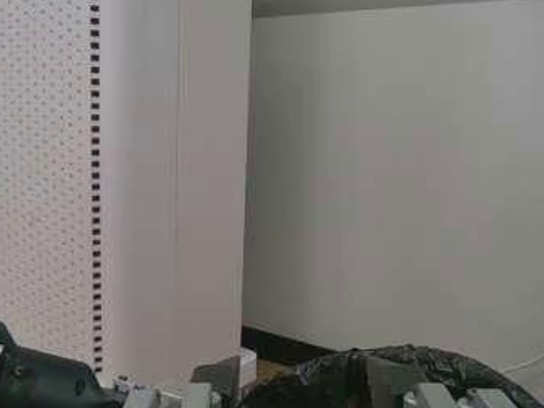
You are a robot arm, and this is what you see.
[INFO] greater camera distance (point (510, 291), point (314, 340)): point (314, 340)
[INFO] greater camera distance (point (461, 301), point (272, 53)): point (272, 53)
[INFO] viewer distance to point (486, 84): 39.8 inches
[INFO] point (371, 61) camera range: 44.1 inches
